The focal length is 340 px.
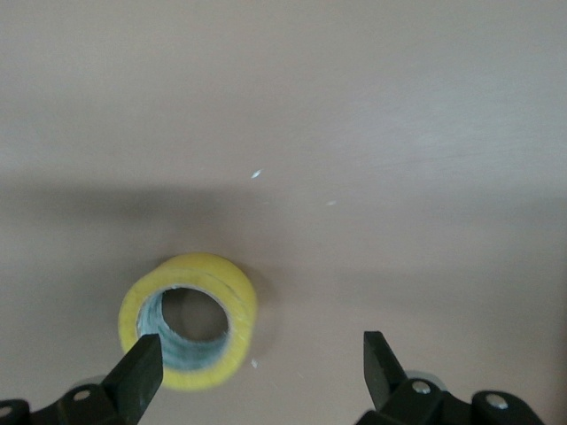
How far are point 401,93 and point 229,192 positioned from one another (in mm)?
163

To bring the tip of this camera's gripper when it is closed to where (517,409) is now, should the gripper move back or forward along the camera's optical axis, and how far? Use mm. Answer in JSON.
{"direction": "back", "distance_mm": 72}

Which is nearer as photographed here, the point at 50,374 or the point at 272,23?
the point at 272,23

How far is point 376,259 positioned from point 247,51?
20.2cm

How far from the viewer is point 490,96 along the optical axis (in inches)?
10.67

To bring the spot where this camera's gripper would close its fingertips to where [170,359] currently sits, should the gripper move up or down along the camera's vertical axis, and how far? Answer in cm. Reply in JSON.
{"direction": "down", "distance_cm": 6.0}

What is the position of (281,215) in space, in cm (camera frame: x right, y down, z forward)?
(-0.4, 0.1, 29.4)

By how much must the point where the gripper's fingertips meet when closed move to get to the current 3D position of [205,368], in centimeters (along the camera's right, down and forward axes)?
(-5.4, 6.4, 10.9)

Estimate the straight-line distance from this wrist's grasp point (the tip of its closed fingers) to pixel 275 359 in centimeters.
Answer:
15.9

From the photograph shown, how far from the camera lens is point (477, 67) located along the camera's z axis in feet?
0.881

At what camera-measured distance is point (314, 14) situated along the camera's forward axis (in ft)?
0.882

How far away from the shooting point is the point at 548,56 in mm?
265

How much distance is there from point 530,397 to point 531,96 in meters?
0.262

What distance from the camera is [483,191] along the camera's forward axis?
28.2cm

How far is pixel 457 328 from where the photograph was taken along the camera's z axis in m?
0.299

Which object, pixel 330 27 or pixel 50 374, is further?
pixel 50 374

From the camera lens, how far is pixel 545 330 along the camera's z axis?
0.296 m

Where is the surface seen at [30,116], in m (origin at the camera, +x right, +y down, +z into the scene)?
(-0.220, -0.084, 0.293)

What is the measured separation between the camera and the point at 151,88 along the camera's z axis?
0.923 ft

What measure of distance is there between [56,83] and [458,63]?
33.2 cm

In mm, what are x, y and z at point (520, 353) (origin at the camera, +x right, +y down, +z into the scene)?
(207, 124, 300)

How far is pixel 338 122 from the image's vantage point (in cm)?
27.8

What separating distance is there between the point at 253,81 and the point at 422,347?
0.272 meters

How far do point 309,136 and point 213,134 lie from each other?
8.0cm
